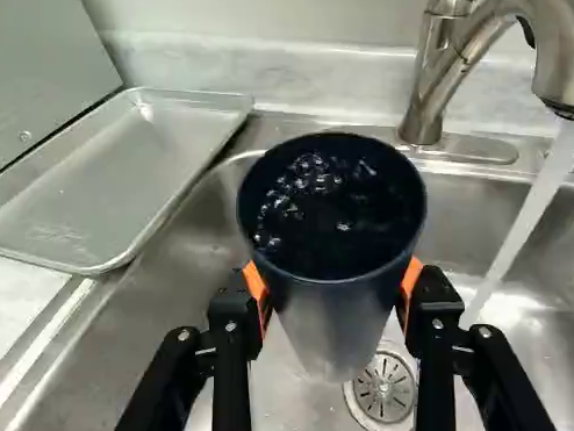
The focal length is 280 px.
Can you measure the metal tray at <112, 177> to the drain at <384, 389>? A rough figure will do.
455 millimetres
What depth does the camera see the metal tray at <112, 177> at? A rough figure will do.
390 millimetres
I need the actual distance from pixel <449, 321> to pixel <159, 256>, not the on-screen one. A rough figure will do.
280 millimetres
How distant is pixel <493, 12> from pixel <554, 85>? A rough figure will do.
101 millimetres
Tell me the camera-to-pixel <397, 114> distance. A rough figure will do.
412 millimetres
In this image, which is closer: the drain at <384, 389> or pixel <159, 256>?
Pixel <159, 256>
